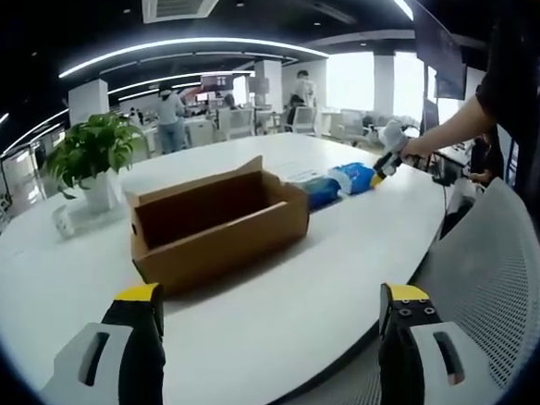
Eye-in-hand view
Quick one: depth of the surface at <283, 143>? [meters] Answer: 1.055
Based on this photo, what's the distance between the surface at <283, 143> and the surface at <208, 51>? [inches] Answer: 214.5
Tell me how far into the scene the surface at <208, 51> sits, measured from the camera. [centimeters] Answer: 421.1
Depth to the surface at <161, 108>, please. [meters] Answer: 2.248
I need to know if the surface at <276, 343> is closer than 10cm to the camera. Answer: no
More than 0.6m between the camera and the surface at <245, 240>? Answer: no
